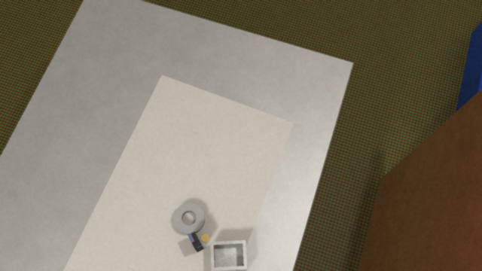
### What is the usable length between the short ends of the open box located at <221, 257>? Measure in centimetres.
6.0

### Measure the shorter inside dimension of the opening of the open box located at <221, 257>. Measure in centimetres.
4.5

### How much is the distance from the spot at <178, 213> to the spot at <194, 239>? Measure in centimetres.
8.7

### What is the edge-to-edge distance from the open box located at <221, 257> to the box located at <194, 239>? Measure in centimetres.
1.6

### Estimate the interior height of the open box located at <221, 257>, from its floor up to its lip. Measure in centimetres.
3.9

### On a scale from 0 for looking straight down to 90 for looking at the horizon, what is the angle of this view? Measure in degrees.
20

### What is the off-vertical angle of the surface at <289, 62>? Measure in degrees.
90

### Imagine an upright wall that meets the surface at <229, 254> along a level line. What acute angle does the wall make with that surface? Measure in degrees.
90

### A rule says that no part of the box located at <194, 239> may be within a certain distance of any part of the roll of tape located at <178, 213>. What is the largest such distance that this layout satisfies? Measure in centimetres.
0.5

